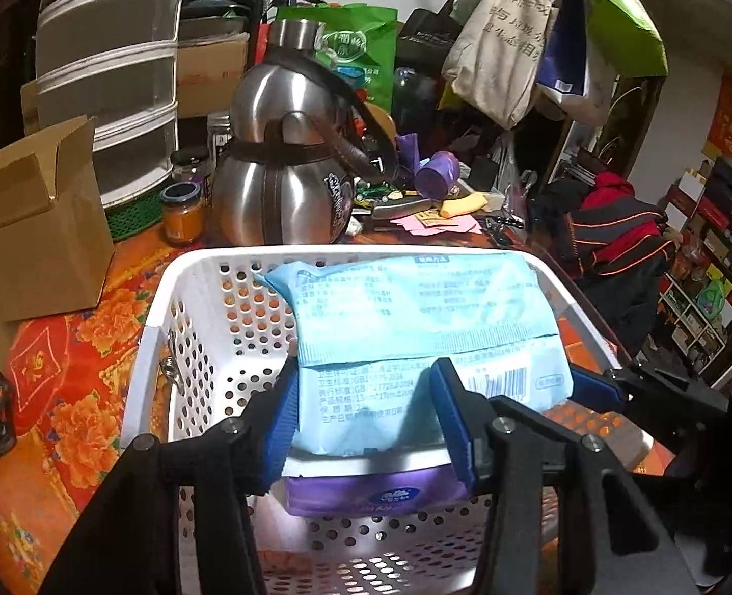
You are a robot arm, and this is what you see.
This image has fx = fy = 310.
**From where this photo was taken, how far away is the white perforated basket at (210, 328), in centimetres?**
22.2 cm

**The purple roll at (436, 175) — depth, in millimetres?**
492 mm

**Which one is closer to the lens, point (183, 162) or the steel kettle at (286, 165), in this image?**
the steel kettle at (286, 165)

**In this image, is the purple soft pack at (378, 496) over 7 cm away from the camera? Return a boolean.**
true

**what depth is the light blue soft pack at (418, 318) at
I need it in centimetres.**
12.8 cm

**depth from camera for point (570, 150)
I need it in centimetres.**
165.3 cm

